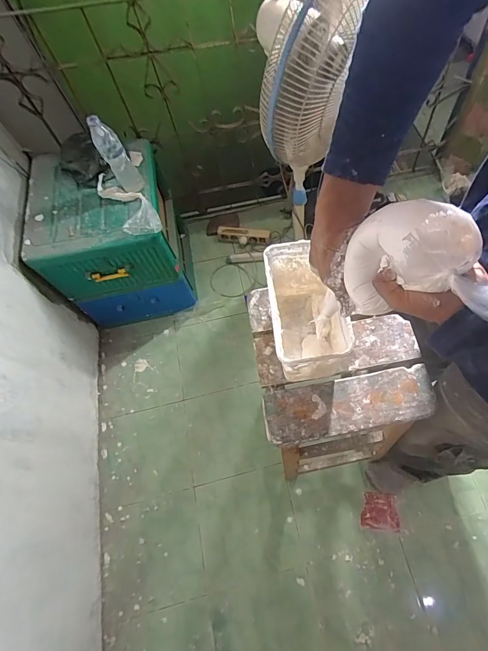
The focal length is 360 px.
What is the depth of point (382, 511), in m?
1.15
